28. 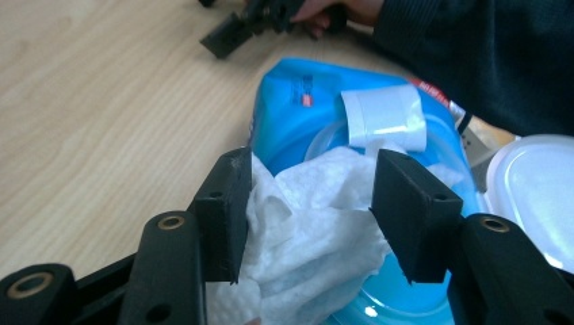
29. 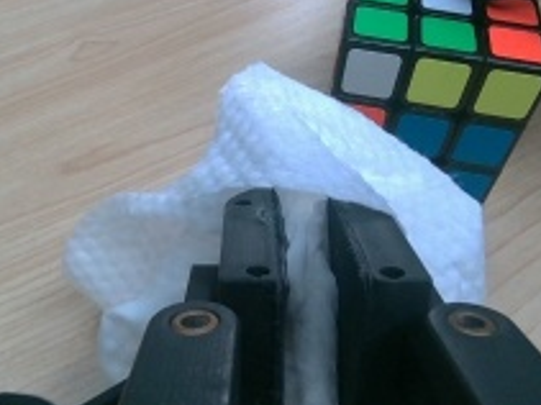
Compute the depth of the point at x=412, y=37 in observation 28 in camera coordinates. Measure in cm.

roughly 26.8 cm

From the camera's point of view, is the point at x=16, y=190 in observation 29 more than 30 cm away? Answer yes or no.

no

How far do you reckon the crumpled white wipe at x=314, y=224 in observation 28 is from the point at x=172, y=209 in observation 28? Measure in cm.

roughly 12.1 cm

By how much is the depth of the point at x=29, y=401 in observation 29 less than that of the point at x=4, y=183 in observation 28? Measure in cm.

11.4 cm

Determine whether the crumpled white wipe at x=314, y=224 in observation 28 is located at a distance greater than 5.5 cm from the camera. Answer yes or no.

yes

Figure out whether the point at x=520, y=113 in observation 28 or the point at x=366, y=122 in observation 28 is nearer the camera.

the point at x=366, y=122 in observation 28

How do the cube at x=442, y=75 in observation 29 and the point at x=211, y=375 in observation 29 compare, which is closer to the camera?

the point at x=211, y=375 in observation 29

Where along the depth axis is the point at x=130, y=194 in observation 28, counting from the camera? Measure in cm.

roughly 18.3 cm

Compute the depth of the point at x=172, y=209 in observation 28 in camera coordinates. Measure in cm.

roughly 18.2 cm

